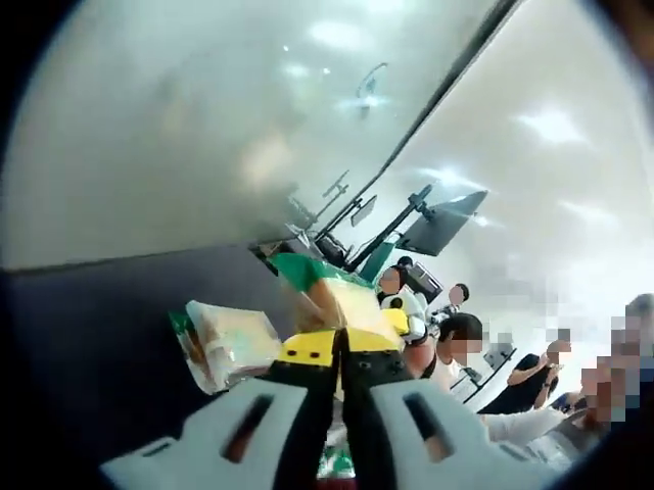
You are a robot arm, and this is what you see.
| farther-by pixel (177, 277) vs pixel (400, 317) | 8 cm |
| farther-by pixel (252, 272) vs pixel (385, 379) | 55 cm |
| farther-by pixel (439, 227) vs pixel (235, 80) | 69 cm |
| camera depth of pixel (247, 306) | 44 cm |
